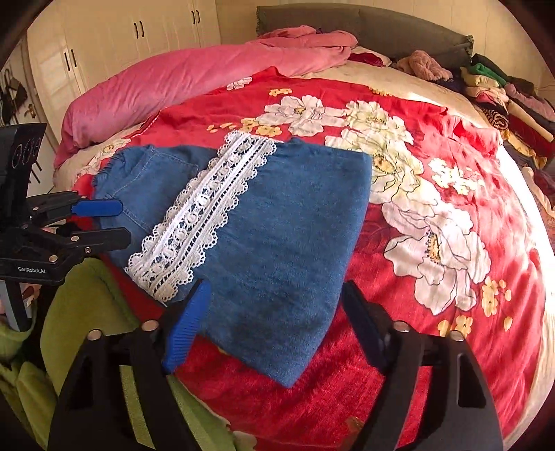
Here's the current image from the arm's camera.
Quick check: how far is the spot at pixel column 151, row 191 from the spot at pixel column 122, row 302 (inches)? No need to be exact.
I get 5 inches.
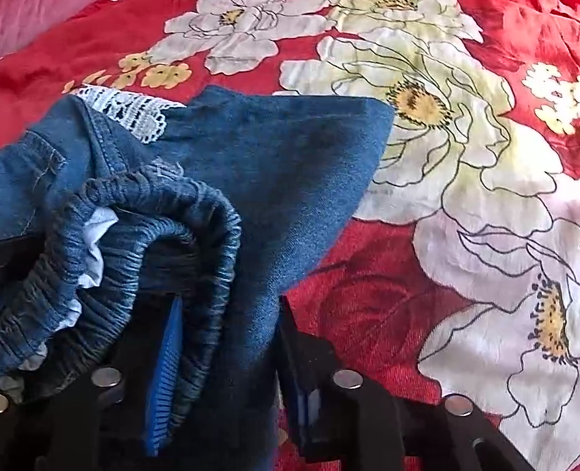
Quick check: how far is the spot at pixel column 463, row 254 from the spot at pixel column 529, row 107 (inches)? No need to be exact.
I get 5 inches.
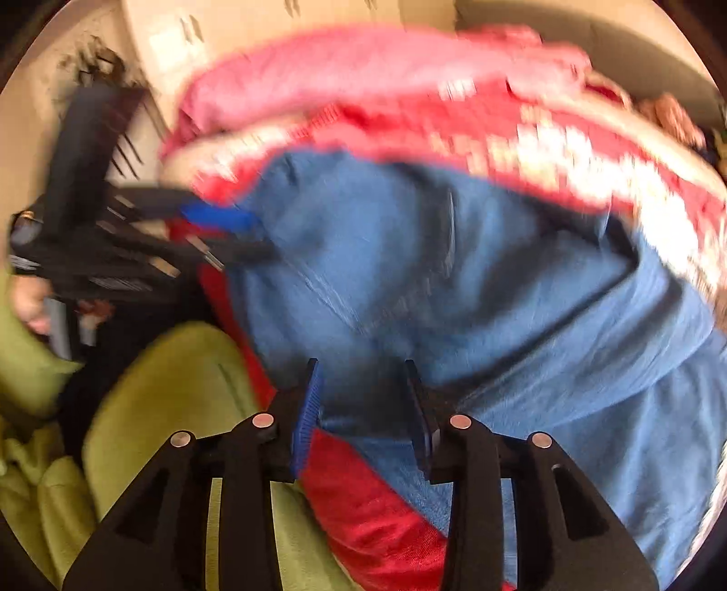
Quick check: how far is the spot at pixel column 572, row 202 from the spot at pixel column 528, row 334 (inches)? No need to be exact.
I get 7 inches.
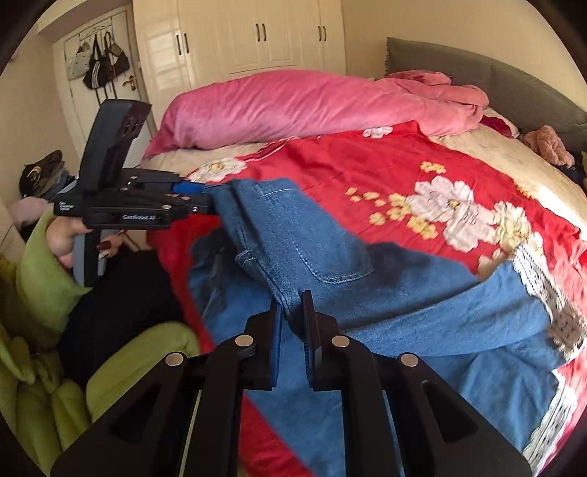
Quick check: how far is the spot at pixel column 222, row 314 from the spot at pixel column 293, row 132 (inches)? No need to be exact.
I get 20 inches.
